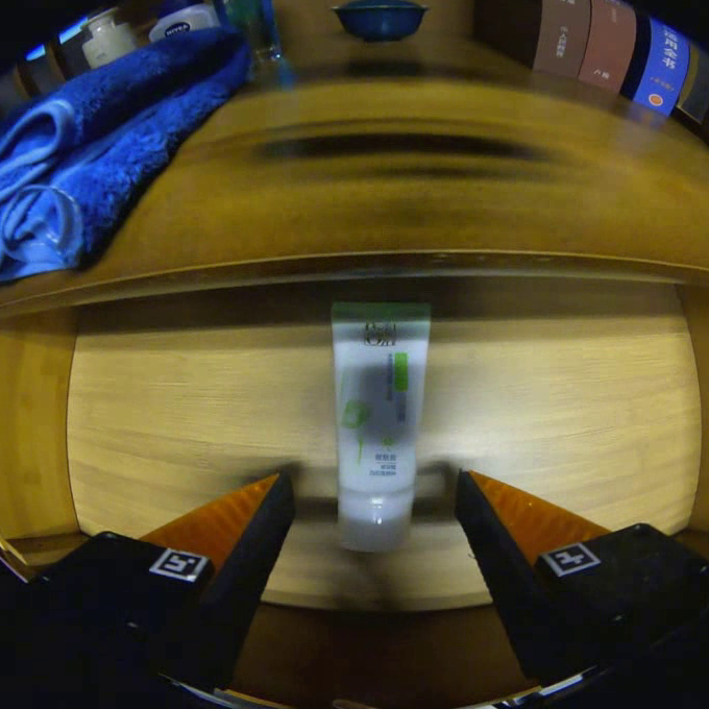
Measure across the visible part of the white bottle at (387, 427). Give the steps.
True span ≈ 4.3 cm
Edge pixels: (337, 427), (418, 427)
Span in pixels = 418 - 337 = 81 px
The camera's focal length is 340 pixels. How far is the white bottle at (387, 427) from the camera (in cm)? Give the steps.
Distance = focal length × true span / span in pixels = 340 × 4.3 / 81 = 18.0 cm
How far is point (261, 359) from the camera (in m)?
0.19
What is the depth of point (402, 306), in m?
0.19
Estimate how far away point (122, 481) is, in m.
0.18
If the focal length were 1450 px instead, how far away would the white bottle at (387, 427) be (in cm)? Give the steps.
Distance = focal length × true span / span in pixels = 1450 × 4.3 / 81 = 77.0 cm
